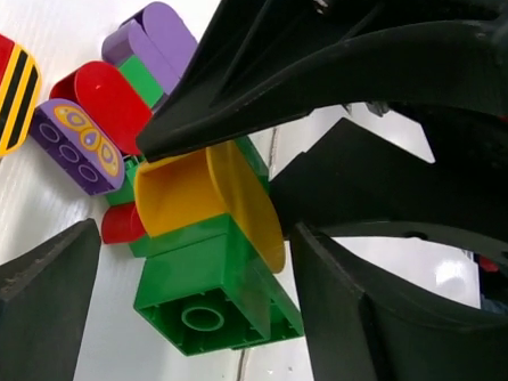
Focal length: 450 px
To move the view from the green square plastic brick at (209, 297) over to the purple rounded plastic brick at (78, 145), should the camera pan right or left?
left
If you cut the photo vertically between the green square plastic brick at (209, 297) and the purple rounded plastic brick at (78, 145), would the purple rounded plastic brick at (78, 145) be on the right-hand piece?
no
